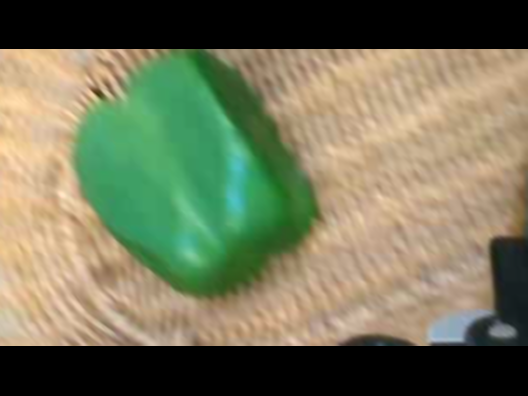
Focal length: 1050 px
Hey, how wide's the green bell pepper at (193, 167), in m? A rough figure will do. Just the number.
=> 0.07
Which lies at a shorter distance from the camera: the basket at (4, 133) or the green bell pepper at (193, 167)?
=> green bell pepper
